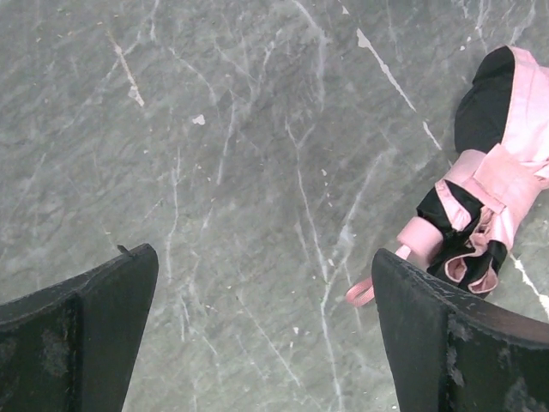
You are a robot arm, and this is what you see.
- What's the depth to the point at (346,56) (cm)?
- 35.8 cm
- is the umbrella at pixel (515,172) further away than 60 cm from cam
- No
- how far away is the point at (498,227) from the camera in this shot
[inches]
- 10.4 in
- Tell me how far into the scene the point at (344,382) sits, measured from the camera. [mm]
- 314 mm
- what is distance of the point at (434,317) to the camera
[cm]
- 9.3 cm
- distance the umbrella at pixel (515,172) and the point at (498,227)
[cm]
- 4.1 cm
